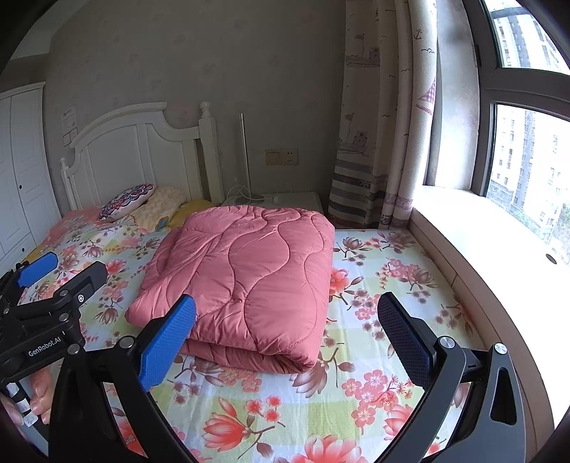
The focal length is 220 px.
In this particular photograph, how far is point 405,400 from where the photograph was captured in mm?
181

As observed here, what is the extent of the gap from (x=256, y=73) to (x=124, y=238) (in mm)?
984

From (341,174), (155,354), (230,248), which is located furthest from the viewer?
(341,174)

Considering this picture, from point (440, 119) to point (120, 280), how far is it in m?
1.055

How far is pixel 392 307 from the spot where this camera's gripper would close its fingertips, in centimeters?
6.2

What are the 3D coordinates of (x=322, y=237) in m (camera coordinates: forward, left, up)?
(0.357, -0.059, -0.003)

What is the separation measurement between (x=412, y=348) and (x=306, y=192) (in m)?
1.189

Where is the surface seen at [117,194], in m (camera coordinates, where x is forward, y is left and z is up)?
(1.198, 1.202, 0.293)

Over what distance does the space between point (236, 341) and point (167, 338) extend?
5.30 inches

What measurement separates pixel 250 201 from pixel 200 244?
0.847 metres

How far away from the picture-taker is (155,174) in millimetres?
1142

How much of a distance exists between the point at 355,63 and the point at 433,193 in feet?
1.957

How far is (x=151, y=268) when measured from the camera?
0.301 meters

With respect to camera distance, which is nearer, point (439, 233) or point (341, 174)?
point (439, 233)

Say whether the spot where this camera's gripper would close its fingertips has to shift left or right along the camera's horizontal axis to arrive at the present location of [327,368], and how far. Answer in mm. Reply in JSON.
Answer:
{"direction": "right", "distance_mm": 52}

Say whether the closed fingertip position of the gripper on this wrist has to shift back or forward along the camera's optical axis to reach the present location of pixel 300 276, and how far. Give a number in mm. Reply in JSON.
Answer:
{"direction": "forward", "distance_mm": 130}

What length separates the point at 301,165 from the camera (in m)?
1.155

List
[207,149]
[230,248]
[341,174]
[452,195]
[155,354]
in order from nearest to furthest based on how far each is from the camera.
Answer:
[155,354], [230,248], [452,195], [341,174], [207,149]

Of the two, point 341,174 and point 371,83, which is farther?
point 341,174

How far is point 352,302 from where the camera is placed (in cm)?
34.0

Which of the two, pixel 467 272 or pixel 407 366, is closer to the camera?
pixel 407 366

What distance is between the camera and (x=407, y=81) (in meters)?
0.356

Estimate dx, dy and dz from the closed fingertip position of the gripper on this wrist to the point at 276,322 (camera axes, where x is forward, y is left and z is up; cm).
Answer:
(7.8, 1.1, -5.0)

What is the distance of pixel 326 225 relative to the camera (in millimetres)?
401

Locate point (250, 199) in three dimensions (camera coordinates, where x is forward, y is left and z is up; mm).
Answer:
(1144, 191, 191)

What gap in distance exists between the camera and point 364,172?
0.804 metres

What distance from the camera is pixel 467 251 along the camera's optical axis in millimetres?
315
